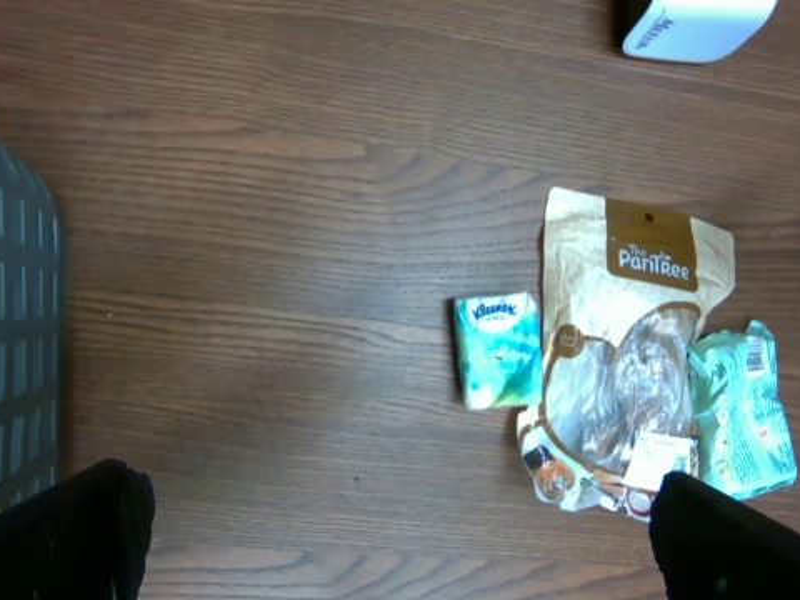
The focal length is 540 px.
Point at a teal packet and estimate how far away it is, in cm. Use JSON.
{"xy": [747, 447], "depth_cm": 39.0}
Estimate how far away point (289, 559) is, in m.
0.367
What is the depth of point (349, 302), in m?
0.377
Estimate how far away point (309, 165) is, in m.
0.376
